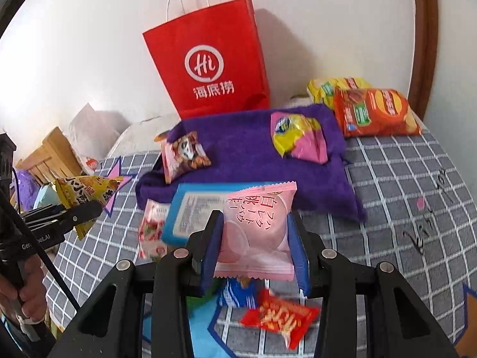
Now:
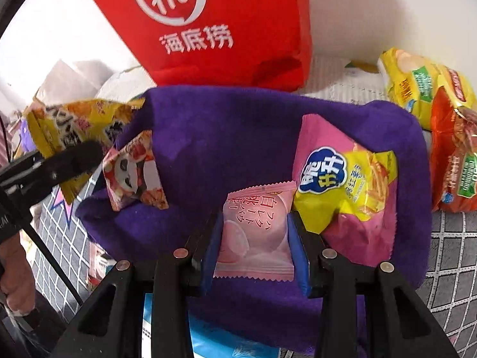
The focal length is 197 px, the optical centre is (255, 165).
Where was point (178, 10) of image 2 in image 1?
[208, 74]
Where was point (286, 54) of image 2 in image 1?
[258, 92]
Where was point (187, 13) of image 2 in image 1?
[212, 75]
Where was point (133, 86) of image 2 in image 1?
[157, 127]
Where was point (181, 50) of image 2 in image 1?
[205, 96]
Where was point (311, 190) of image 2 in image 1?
[280, 132]
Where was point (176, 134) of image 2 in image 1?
[204, 141]
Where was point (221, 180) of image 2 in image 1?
[237, 151]
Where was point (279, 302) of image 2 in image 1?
hidden
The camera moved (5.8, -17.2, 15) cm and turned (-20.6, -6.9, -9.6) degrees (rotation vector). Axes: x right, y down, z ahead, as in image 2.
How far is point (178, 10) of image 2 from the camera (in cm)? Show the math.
Same point in image 1: (208, 74)
Lens distortion: too large to triangulate
Depth ≈ 13.3 cm
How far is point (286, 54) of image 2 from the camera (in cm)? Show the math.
Same point in image 1: (258, 92)
Lens distortion: too large to triangulate
Depth ≈ 16.7 cm
